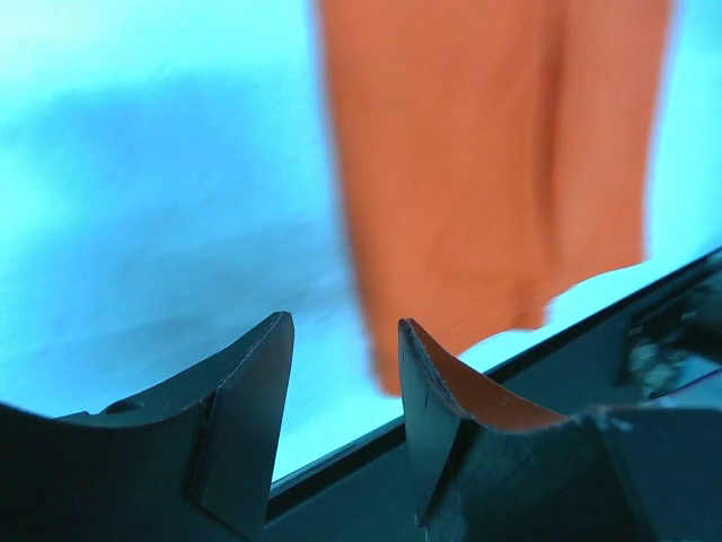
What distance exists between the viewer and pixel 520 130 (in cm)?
21.8

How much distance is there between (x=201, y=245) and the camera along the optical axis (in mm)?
153

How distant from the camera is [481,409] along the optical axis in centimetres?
7.4

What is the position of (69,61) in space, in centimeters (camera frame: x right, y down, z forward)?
(-7.8, -5.8, 11.8)

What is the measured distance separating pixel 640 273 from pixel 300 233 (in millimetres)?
293

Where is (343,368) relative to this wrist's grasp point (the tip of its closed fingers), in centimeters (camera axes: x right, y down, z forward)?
(-0.2, 2.6, 5.7)

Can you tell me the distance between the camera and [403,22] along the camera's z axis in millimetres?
165

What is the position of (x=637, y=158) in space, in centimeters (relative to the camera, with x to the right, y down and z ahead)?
(18.1, -7.6, 28.4)

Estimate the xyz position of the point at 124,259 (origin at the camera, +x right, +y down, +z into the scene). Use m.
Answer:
(-0.075, -0.005, 0.141)

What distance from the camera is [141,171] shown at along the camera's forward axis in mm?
135

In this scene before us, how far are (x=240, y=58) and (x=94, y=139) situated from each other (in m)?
0.051

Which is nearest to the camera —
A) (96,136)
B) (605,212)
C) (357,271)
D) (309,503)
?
(96,136)

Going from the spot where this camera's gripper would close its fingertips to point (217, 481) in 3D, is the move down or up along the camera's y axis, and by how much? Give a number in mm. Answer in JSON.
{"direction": "down", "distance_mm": 19}

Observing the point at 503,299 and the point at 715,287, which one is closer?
the point at 503,299

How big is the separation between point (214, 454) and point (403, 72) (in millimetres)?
152

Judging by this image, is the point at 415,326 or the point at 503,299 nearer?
the point at 415,326

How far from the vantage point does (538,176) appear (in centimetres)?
23.5

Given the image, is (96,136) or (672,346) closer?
(96,136)

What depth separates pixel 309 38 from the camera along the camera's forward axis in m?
0.150

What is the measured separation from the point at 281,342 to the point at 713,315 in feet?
1.309

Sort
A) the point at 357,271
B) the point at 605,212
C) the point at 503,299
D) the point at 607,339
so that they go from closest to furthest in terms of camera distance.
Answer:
the point at 357,271 → the point at 503,299 → the point at 605,212 → the point at 607,339

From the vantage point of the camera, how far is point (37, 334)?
0.135 m

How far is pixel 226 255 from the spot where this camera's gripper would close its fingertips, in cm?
5.0

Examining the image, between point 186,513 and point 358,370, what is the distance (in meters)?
0.147

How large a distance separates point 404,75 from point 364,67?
1.9cm

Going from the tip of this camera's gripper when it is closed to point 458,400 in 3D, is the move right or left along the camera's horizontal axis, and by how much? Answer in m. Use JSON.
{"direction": "right", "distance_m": 0.023}

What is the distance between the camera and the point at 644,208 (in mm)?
309
